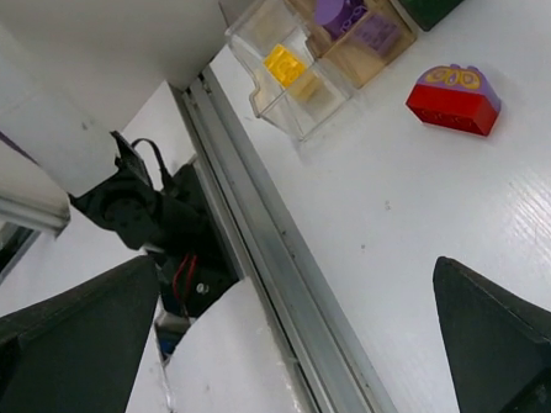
Is the spot at (234, 347) nearer the camera than the spot at (510, 319), or is it the reverse? -> the spot at (510, 319)
Along the viewing direction, how far away is the containers at (351, 6)? -> 0.48 m
Of the spot at (5, 78) and the metal rail at (277, 271), which lies nearer to the camera? -> the spot at (5, 78)
How much depth separates the spot at (328, 368) from the spot at (274, 295)? -> 0.07 m
If I drew a straight line from the spot at (328, 368) to the containers at (351, 6), how long would it be? -> 0.35 m
What's the depth to the spot at (530, 335)? -> 0.08 m
